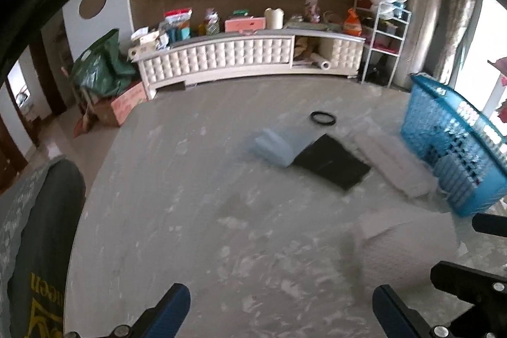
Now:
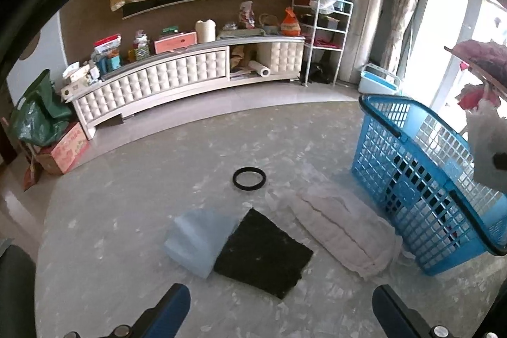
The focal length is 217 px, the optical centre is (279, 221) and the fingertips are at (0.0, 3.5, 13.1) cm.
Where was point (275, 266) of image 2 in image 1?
[342, 169]
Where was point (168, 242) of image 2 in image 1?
[258, 139]
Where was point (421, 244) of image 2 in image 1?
[453, 183]
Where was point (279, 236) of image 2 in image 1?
[345, 153]
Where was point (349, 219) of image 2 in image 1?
[398, 153]
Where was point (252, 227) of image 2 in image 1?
[325, 143]
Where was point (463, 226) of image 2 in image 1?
[487, 166]
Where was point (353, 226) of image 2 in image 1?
[401, 158]
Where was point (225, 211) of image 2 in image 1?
[303, 133]
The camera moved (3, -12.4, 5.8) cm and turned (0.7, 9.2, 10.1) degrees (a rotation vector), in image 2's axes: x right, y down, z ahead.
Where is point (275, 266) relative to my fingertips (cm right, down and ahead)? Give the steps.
In image 1: (342, 169)
Lens distortion: small
Without the rotation = (342, 169) rotated by (-0.7, -9.2, -10.1) degrees = (296, 166)
Shift in y = 166 - 266 = -100 px
Pixels from centre = 166 - 221 = -55 px
Depth = (focal length * move down - pixels from centre * move ahead) / shift = (217 * (-12.4) - (-55) * 5.8) / (-100) = (-2690.8 - (-319)) / (-100) = -2371.8 / (-100) = 23.7 cm
Right of the camera = (x - centre x) * depth / focal length = (275 - 279) * 23.7 / 217 = -0.4 cm
Down from the camera = (y - centre y) * depth / focal length = (266 - 221) * 23.7 / 217 = 4.9 cm
From the fingertips = (right, down, depth) - fingertips = (-0.4, 4.9, 23.7) - (0.0, 3.5, 13.1) = (-0.4, 1.4, 10.6) cm
Between the fingers? no
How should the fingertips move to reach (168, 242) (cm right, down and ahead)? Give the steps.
In image 1: (258, 139)
Lens distortion: too large to triangulate
Depth by eye ≈ 22.3 cm
Right of the camera ≈ -12.6 cm
Down from the camera ≈ 2.3 cm
From the fingertips = (right, down, depth) - fingertips = (-12.6, 2.3, 22.3) - (0.0, 3.5, 13.1) = (-12.6, -1.2, 9.2) cm
Between the fingers? no
